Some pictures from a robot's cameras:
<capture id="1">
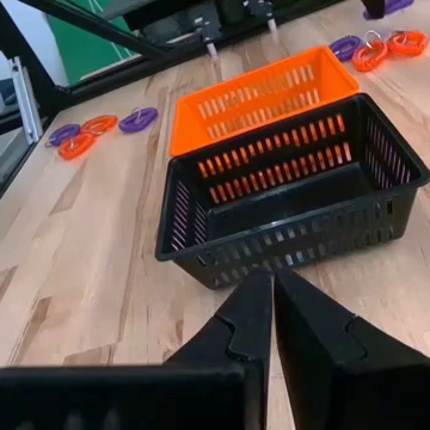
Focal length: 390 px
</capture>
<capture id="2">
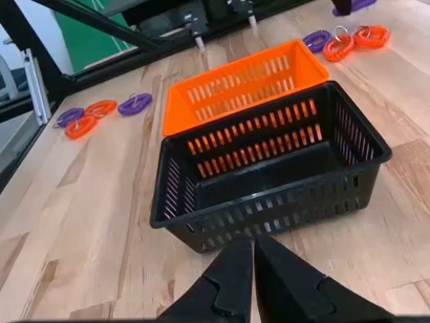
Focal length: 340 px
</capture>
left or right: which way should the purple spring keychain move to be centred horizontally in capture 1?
Right
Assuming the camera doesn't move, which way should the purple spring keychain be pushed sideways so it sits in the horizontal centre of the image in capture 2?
Right
